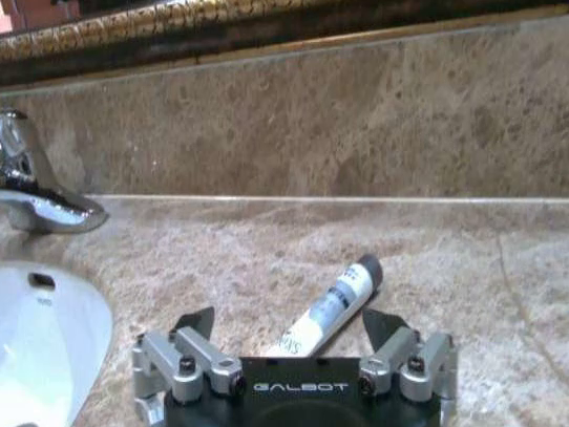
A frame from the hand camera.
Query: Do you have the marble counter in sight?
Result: yes
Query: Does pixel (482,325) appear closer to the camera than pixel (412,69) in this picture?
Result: yes
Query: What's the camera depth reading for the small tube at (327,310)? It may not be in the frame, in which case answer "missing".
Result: 0.240 meters
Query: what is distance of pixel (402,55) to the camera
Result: 0.340 meters
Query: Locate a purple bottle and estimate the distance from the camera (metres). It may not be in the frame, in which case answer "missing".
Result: missing
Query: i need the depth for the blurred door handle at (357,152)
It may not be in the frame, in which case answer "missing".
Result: missing
